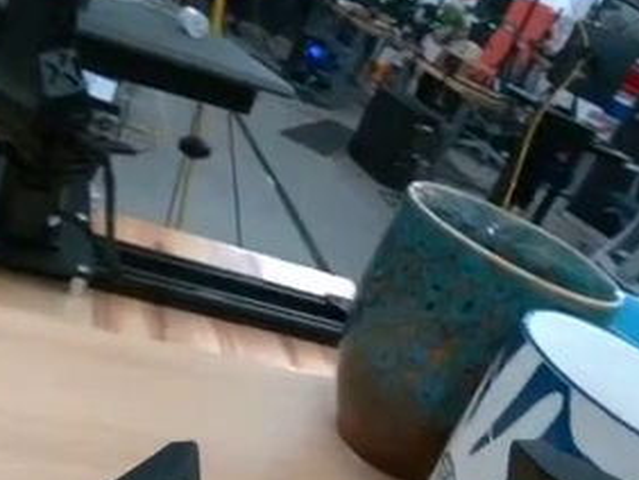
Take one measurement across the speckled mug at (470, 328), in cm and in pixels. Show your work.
Actual size ≈ 13.7 cm
Edges: (392, 473), (528, 222)
Size in pixels = √((528 − 392)² + (473 − 222)²) = 285 px
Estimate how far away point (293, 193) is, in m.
3.50
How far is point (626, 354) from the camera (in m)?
0.26
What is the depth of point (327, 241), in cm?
315.5
